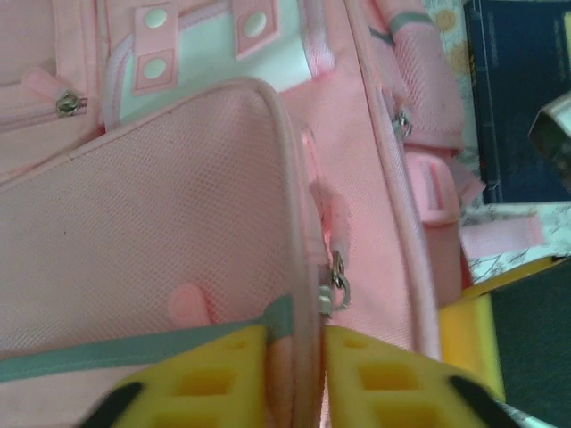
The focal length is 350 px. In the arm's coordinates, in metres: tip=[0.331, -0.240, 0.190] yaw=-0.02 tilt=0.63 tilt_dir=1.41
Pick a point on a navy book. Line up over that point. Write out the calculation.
Navy book: pixel (518, 45)
Where the gripper would land: (295, 341)
Offset right in the image ≈ 0.218 m
Offset up in the image ≈ 0.213 m
Image right, in the arm's axes = (cos(yaw), sin(yaw)) = (cos(-0.02), sin(-0.02)) = (1.000, -0.020)
Image up, in the arm's axes = (-sin(yaw), cos(yaw)) = (0.020, 1.000)
Move = offset right * image right + offset up * image up = 0.218 * (1.000, -0.020) + 0.213 * (0.020, 1.000) = (0.222, 0.209) m
Target = tip + move = (0.331, -0.240) + (0.222, 0.209) = (0.553, -0.031) m
Length of the move = sqrt(0.222^2 + 0.209^2) = 0.305 m
Lined up before the move (within 0.02 m)? 0.305 >= 0.02, so no
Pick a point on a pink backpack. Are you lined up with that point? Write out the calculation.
Pink backpack: pixel (189, 200)
Where the gripper would land: (295, 341)
Offset right in the image ≈ -0.039 m
Offset up in the image ≈ 0.050 m
Image right, in the arm's axes = (cos(yaw), sin(yaw)) = (cos(-0.02), sin(-0.02)) = (1.000, -0.020)
Image up, in the arm's axes = (-sin(yaw), cos(yaw)) = (0.020, 1.000)
Move = offset right * image right + offset up * image up = -0.039 * (1.000, -0.020) + 0.050 * (0.020, 1.000) = (-0.038, 0.051) m
Target = tip + move = (0.331, -0.240) + (-0.038, 0.051) = (0.293, -0.189) m
Length of the move = sqrt((-0.038)^2 + 0.051^2) = 0.064 m
Lined up (within 0.02 m)? 0.064 >= 0.02, so no
